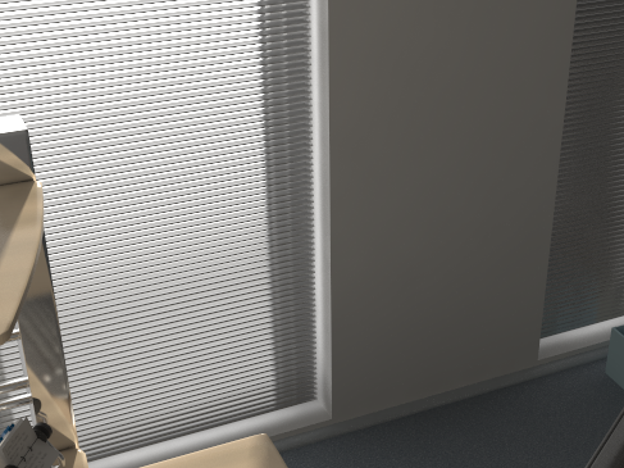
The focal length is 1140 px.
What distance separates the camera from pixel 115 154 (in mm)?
3080

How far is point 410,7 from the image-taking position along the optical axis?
10.3ft

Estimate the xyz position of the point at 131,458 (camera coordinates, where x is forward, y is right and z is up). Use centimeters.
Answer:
(355, -56, -70)

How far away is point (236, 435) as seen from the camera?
11.9 ft

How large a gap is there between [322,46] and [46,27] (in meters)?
0.73

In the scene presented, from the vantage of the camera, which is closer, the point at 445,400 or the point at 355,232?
the point at 355,232

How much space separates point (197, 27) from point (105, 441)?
1.29 metres

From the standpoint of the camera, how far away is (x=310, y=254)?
136 inches

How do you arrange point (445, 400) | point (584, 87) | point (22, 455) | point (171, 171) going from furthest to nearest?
point (445, 400) → point (584, 87) → point (171, 171) → point (22, 455)

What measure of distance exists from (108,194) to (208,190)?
277 millimetres

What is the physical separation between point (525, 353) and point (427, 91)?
1.12m

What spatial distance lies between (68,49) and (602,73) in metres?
1.68

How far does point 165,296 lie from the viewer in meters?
3.33

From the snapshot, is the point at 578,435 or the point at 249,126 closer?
the point at 249,126

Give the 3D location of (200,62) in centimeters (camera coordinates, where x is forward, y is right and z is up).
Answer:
(306, -29, 45)

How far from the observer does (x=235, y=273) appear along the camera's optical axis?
3.39 m

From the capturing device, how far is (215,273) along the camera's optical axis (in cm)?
336

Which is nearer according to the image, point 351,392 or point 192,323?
point 192,323

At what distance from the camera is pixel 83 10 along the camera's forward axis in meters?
2.87

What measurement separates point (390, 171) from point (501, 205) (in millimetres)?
446

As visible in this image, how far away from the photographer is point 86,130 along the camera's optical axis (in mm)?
3020

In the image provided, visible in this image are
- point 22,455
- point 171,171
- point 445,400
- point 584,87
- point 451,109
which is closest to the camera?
point 22,455

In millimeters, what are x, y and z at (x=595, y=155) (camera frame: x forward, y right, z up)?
(3745, 943, 262)
